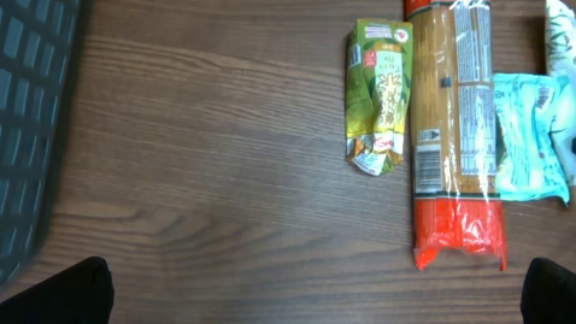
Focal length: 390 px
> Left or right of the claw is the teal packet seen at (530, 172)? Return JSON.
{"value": "right"}
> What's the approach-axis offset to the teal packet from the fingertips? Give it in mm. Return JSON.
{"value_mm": 243}
